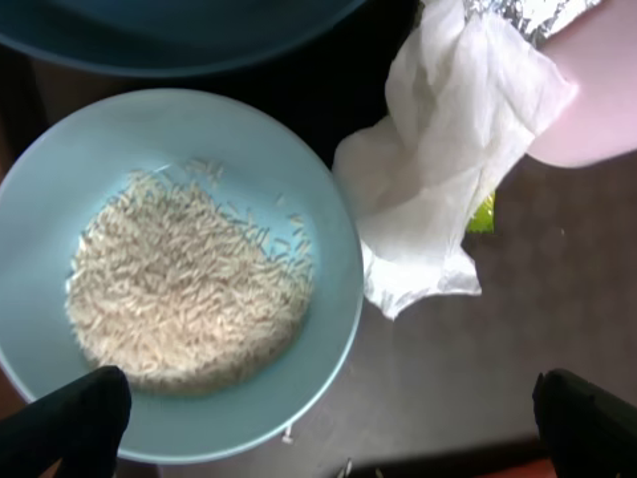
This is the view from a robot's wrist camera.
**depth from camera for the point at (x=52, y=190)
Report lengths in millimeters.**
Depth: 146 mm.

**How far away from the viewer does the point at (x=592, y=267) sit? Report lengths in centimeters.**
It's 19.4 cm away.

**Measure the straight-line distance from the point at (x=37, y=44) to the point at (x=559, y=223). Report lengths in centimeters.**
21.1 cm

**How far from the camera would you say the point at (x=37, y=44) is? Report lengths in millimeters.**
The camera is 133 mm from the point at (x=37, y=44).

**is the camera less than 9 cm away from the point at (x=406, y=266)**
no

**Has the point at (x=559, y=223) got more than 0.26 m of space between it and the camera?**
no

